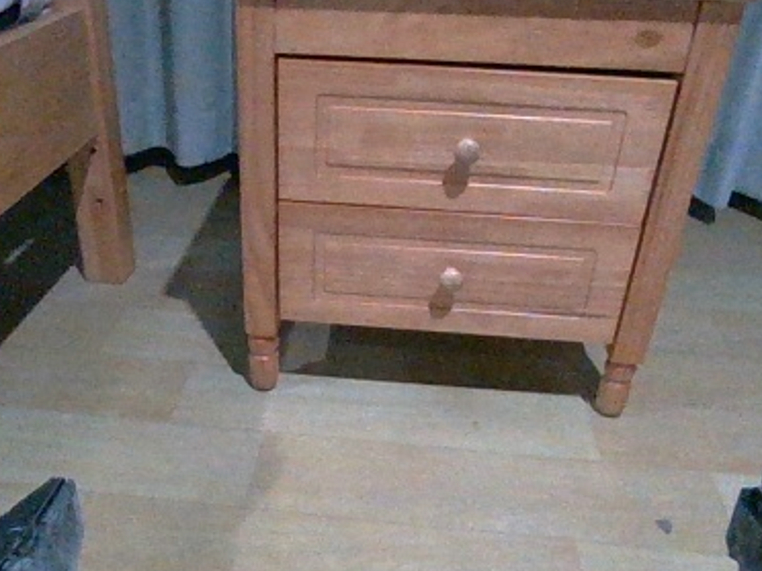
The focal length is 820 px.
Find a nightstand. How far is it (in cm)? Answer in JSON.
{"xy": [478, 115], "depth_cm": 77.1}
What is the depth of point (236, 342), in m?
1.058
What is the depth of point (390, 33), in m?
0.730
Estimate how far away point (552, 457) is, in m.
0.874
